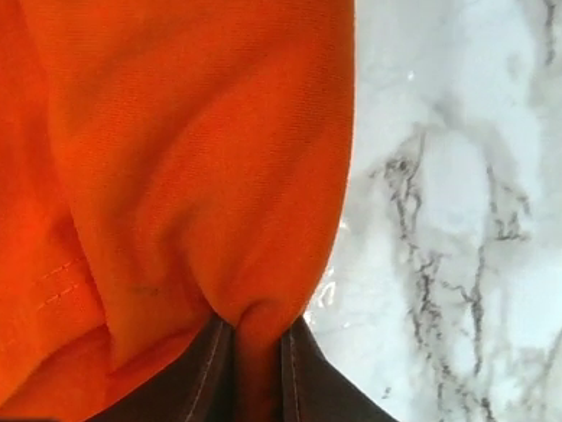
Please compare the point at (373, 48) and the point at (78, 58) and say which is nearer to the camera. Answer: the point at (78, 58)
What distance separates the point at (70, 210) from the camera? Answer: 145 millimeters
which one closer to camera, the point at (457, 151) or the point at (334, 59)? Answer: the point at (334, 59)
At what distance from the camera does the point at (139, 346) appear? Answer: 143 millimeters
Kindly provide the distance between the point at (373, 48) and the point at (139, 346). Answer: 113 millimeters
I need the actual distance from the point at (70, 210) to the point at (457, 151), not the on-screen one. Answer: 123 millimeters
